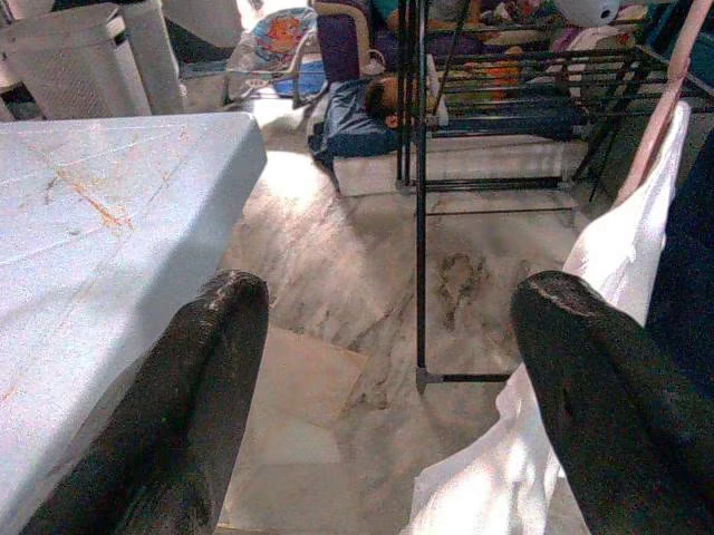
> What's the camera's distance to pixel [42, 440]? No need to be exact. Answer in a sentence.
The depth is 15cm.
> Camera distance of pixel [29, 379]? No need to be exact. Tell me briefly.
17cm or so.
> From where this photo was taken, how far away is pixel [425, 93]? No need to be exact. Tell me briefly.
Around 75cm.
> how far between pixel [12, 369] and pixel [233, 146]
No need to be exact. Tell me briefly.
20cm
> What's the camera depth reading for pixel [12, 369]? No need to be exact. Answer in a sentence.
Pixel [12, 369] sits about 18cm away.
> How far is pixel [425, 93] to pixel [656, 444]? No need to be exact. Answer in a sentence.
My estimate is 76cm.
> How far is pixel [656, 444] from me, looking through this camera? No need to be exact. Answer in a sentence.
I'd say 6cm.
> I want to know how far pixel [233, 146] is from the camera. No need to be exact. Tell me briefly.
Maybe 33cm.
